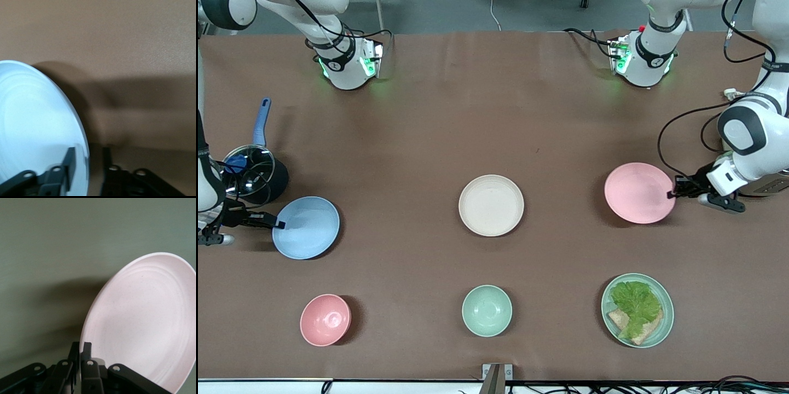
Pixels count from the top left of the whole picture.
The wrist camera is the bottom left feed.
The z-distance from the camera to the surface at x=61, y=307 is 22.8 centimeters.
Of the surface at x=96, y=309 and the surface at x=48, y=275, the one sitting further away is the surface at x=48, y=275.
Of the surface at x=190, y=232 and the pink plate at x=151, y=320, the shallower in depth is the pink plate at x=151, y=320.
